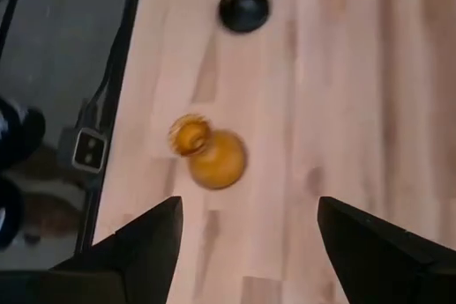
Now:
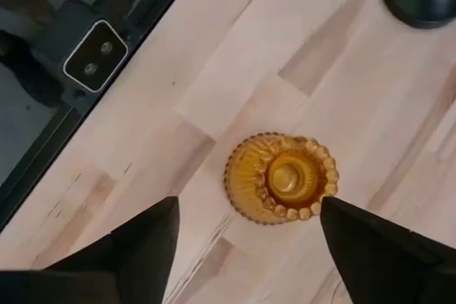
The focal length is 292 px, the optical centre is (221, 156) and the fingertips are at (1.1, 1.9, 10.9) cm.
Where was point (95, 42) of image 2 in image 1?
[84, 142]
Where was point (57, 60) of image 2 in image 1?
[69, 159]
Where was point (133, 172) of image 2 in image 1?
[141, 203]
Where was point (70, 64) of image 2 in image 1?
[76, 158]
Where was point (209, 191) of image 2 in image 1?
[188, 187]
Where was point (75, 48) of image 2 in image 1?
[75, 149]
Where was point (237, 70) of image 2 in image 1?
[168, 113]
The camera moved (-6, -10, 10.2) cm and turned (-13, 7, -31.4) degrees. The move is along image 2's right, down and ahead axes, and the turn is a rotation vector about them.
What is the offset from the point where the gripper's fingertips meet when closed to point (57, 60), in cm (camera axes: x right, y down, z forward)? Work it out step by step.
Match in image 1: (69, 159)
Lens distortion: small
Corrected for the turn = (69, 159) rotated by (13, -7, 31.4) degrees = (54, -10)
Shift in y = -10 - 60 = -70 px
Pixels from centre = -10 - 156 = -166 px
Depth = (focal length · move down - pixels from centre · move ahead) / shift = (292 · (-10) - (-166) · 10.2) / (-70) = (-2920 - (-1693.2)) / (-70) = -1226.8 / (-70) = 17.5 cm
Right of the camera ≈ -9.9 cm
Down from the camera ≈ -5.9 cm
From the fingertips = (right, down, depth) - fingertips = (-9.9, -5.9, 17.5) - (1.1, 1.9, 10.9) = (-11.0, -7.8, 6.6) cm
Between the fingers? no
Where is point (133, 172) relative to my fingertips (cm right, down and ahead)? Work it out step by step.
Match in image 1: (141, 203)
Lens distortion: small
Corrected for the turn = (141, 203) rotated by (13, -7, 31.4) degrees = (107, 79)
Shift in y = 79 - 172 = -93 px
Pixels from centre = 79 - 156 = -77 px
Depth = (focal length · move down - pixels from centre · move ahead) / shift = (292 · (-10) - (-77) · 10.2) / (-93) = (-2920 - (-785.4)) / (-93) = -2134.6 / (-93) = 23.0 cm
Right of the camera = (x - centre x) · depth / focal length = (133 - 221) · 23.0 / 292 = -6.9 cm
Down from the camera = (y - centre y) · depth / focal length = (172 - 156) · 23.0 / 292 = 1.3 cm
From the fingertips = (right, down, depth) - fingertips = (-6.9, 1.3, 23.0) - (1.1, 1.9, 10.9) = (-8.0, -0.6, 12.1) cm
Between the fingers? no
